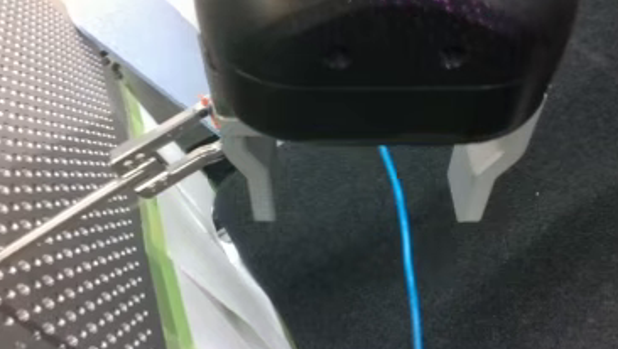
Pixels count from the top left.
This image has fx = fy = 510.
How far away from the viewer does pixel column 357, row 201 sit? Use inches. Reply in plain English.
From the viewpoint of this photo, pixel column 357, row 201 is 37.7 in away.

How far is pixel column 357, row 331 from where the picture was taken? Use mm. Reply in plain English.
The depth of pixel column 357, row 331 is 866 mm.

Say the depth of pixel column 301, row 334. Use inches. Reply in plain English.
From the lens, pixel column 301, row 334 is about 36.2 in away.

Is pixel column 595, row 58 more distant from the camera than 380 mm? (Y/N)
Y.

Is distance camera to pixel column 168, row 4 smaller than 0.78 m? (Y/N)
N.

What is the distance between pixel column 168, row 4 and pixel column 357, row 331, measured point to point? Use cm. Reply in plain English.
Straight-line distance, pixel column 168, row 4 to pixel column 357, row 331: 88.7 cm.

